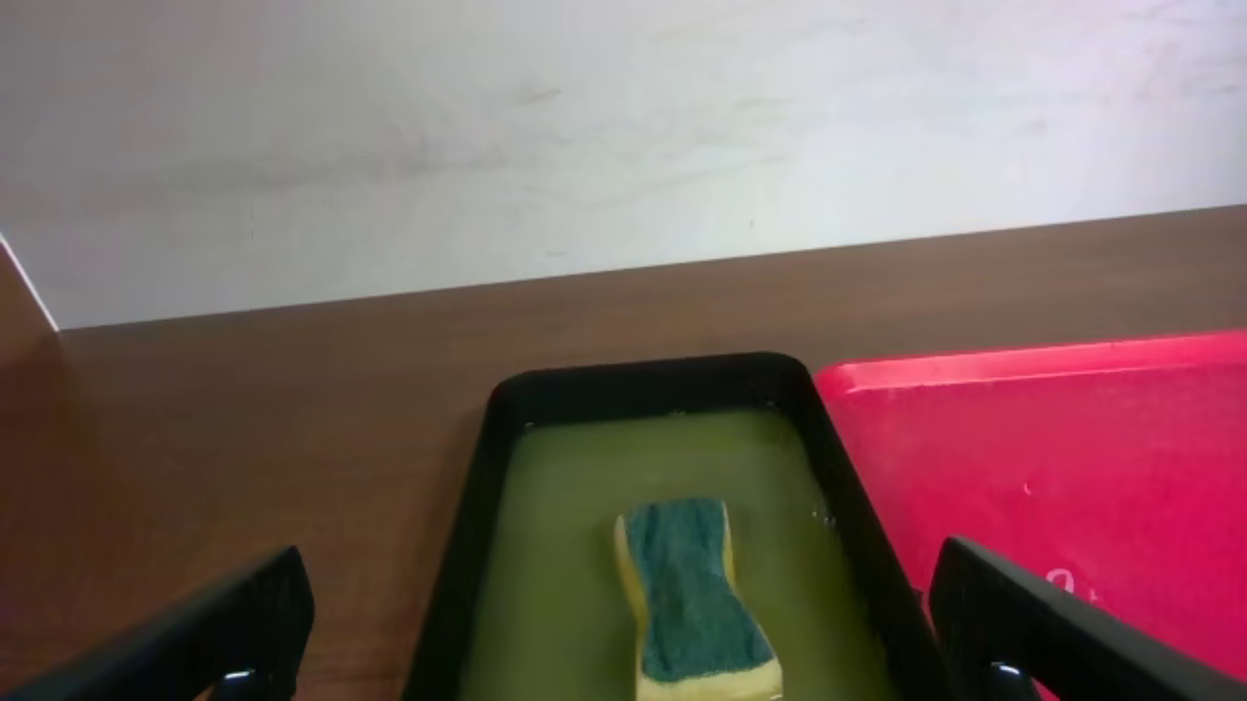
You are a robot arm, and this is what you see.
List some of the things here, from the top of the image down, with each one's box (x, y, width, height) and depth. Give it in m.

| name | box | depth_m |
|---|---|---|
| red tray | [816, 331, 431, 351] | 0.327 |
| black tray | [403, 352, 550, 349] | 0.393 |
| green and yellow sponge | [616, 498, 165, 203] | 0.234 |

